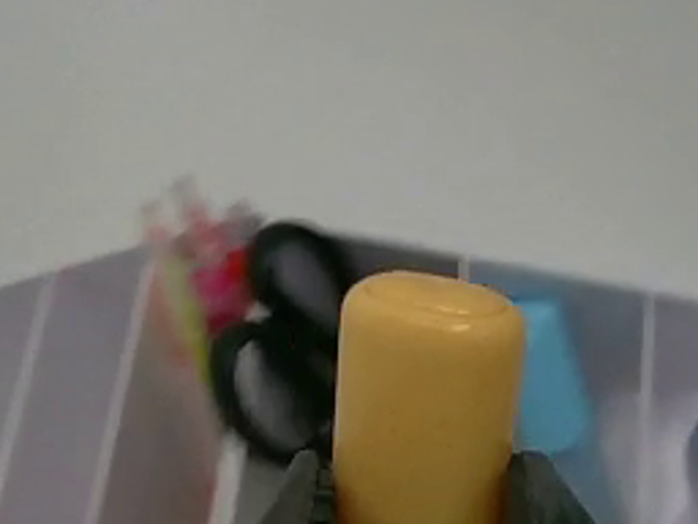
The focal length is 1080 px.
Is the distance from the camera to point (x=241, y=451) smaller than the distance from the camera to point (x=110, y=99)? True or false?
true

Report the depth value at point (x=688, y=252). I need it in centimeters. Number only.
39.3

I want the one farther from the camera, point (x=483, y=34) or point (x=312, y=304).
point (x=483, y=34)

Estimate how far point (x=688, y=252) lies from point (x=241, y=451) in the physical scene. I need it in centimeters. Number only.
20.6

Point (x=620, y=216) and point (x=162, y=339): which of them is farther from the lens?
point (x=620, y=216)

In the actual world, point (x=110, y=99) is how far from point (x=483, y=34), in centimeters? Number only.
17.5

